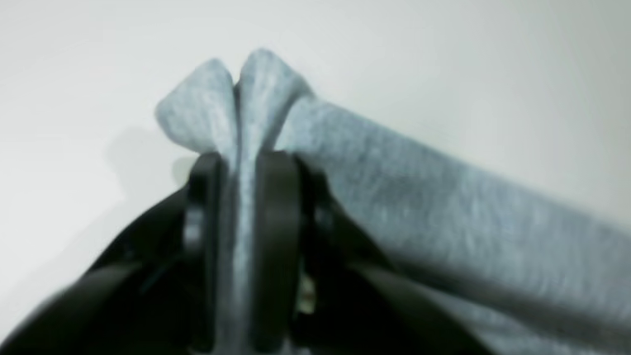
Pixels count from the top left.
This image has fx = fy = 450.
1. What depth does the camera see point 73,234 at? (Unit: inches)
5.1 inches, roughly.
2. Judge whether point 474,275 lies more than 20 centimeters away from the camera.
no
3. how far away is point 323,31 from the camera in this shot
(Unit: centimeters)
It's about 20.2 centimeters away.
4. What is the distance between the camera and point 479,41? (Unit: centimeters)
Approximately 23.8 centimeters.
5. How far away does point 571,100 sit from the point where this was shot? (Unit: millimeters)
The depth is 249 millimeters.
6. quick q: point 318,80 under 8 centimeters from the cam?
no
